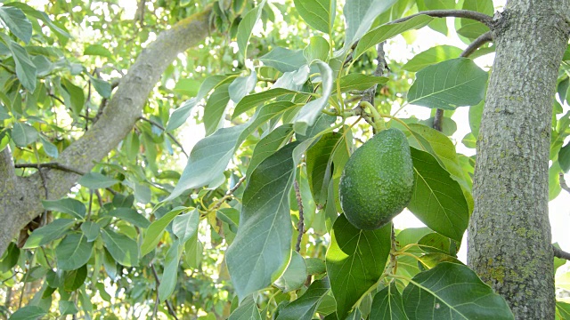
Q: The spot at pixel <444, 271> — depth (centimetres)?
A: Depth: 89.4 centimetres.
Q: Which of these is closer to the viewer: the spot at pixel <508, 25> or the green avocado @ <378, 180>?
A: Looks like the green avocado @ <378, 180>.
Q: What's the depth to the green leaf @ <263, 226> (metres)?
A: Estimated at 0.809 metres.
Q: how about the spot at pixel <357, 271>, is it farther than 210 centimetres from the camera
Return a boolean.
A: false
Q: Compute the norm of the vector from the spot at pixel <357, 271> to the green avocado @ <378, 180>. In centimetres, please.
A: Around 12.2 centimetres.
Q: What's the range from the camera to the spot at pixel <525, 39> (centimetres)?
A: That's 102.4 centimetres.
